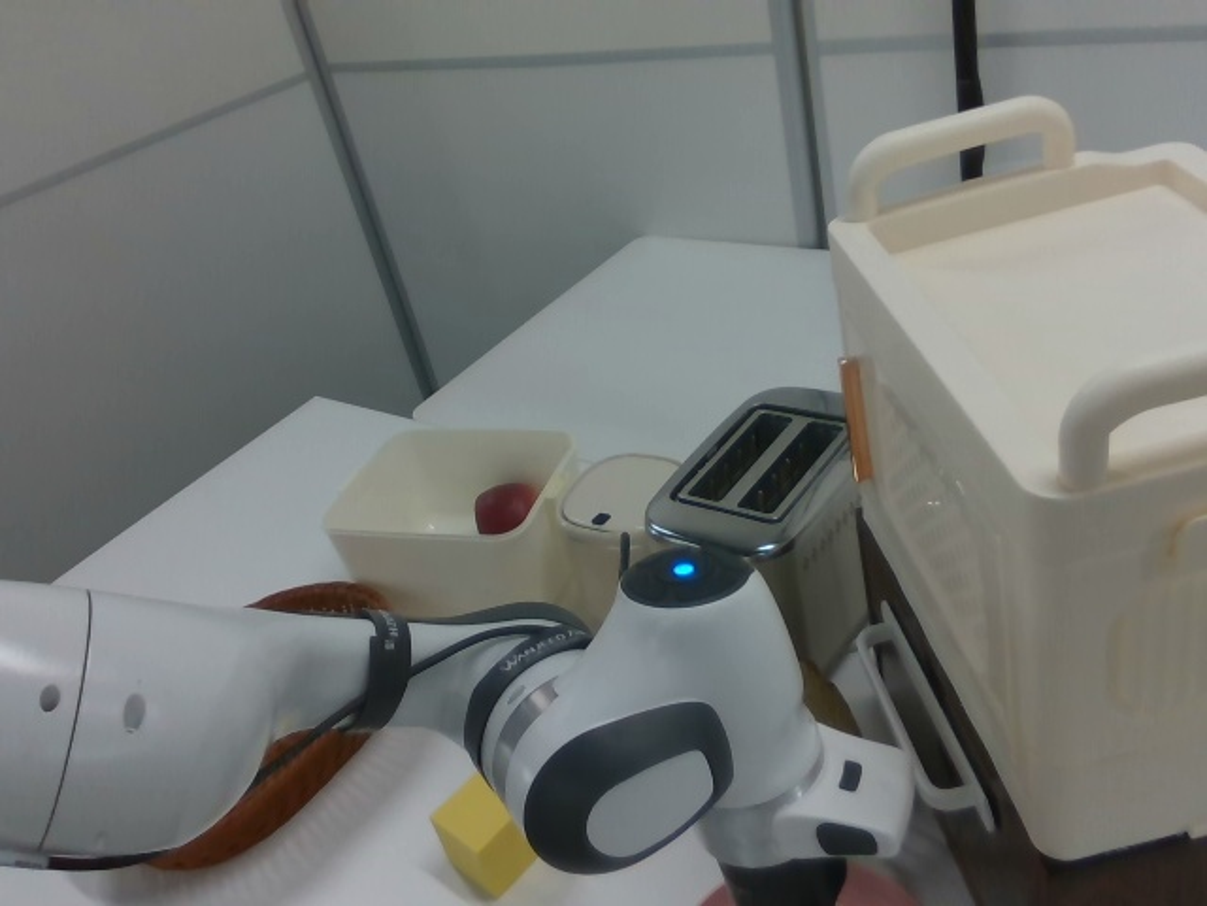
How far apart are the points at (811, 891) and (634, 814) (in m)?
0.16
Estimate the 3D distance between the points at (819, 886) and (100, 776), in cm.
40.8
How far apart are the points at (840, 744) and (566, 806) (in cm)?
18.3
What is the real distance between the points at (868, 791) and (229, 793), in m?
0.34
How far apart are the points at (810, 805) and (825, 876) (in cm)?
6.9
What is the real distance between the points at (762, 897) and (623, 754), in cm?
17.1
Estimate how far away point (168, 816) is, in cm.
46.2
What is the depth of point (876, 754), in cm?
65.1
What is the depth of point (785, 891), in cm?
65.7
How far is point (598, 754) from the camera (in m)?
0.56
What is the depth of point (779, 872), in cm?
65.0
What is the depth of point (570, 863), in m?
0.57
